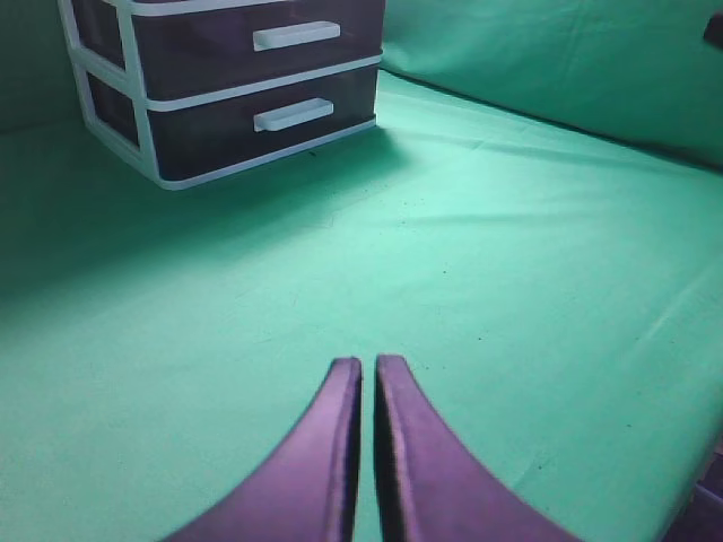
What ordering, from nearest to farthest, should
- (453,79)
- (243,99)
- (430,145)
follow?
(243,99) < (430,145) < (453,79)

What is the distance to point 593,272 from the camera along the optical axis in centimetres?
54.6

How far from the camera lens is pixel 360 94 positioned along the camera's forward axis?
76.4 cm

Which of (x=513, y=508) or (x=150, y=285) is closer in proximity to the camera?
(x=513, y=508)

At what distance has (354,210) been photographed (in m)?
0.618

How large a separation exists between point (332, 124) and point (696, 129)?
0.472 m

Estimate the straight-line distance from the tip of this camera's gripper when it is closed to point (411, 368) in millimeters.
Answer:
317

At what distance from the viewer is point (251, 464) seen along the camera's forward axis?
14.11 inches

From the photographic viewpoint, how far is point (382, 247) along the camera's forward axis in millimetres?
560

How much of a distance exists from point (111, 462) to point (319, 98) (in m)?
0.499

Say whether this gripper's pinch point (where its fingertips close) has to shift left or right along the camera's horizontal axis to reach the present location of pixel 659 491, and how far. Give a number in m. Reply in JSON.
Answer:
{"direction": "right", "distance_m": 0.188}

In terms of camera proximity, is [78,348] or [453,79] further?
[453,79]

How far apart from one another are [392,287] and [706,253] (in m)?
0.343

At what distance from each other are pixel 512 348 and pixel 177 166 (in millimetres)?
407

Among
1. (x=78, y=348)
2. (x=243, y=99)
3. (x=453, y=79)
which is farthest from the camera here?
(x=453, y=79)

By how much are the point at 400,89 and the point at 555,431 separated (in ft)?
2.277

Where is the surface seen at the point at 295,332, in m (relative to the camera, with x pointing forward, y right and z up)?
(0.456, -0.054, -0.066)

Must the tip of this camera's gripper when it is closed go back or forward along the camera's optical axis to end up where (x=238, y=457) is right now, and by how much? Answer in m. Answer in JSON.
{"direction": "forward", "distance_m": 0.242}

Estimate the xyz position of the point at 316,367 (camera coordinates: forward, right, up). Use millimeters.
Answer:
(427, -34, -88)

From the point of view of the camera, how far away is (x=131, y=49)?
54.8cm

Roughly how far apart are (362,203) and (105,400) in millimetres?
337

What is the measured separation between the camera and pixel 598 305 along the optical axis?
505 mm

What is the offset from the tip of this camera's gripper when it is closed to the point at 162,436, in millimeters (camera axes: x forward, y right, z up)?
(252, -135, -90)

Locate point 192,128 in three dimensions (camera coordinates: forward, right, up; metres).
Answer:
(0.610, -0.184, 0.136)

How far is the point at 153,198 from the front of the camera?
614 millimetres

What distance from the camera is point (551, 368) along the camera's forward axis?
43.8 centimetres
